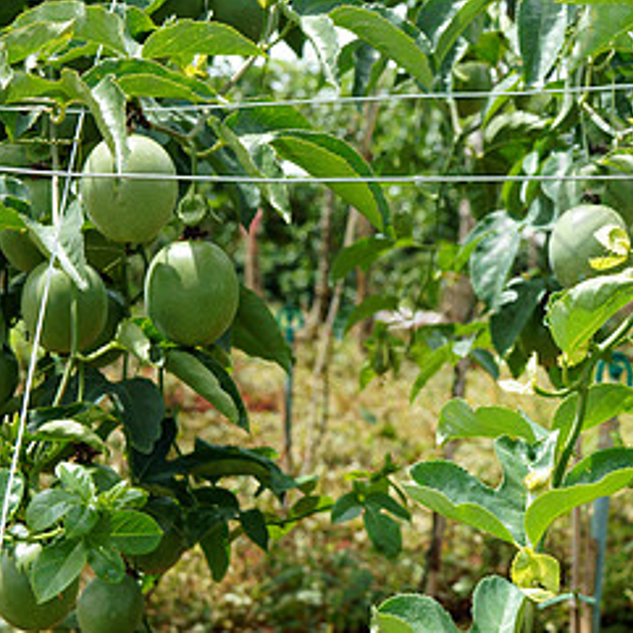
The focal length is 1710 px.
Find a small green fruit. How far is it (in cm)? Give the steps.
Location: (193, 292)
Edge pixels: (187, 242), (198, 345)
Span in pixels = √((198 − 187)² + (345 − 242)²) = 104 px
Actual span ≈ 6.8 cm
Depth = focal length × actual span ÷ span in pixels = 1710 × 6.8 ÷ 104 = 111.8 cm
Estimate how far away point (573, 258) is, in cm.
114.5
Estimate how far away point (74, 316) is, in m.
1.148
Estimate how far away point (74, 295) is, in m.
1.168
